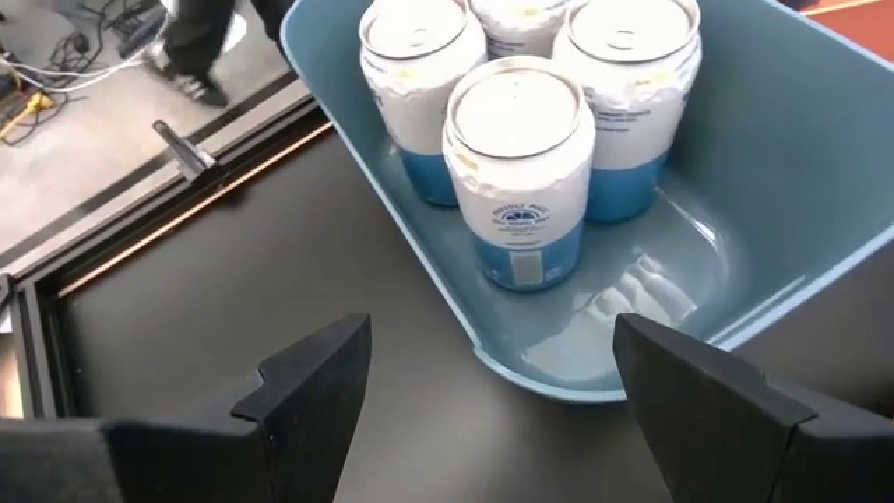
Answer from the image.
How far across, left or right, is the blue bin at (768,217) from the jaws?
156 mm to the right, roughly.

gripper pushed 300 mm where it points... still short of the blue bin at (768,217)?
No.

